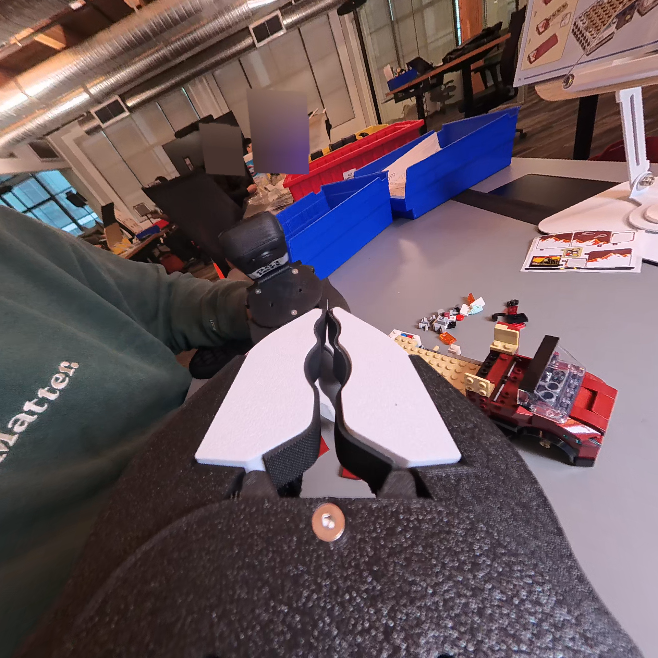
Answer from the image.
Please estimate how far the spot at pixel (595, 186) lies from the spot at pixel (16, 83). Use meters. Approximately 6.602 meters
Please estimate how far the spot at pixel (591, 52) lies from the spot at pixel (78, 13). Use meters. Approximately 5.871 meters
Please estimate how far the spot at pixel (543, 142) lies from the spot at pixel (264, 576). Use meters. Approximately 3.761 meters
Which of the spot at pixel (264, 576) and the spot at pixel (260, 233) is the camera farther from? The spot at pixel (260, 233)
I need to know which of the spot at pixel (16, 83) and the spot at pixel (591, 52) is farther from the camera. The spot at pixel (16, 83)
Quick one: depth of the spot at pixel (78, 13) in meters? Approximately 3.424 meters
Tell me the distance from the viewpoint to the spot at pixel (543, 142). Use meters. Approximately 2.623 meters
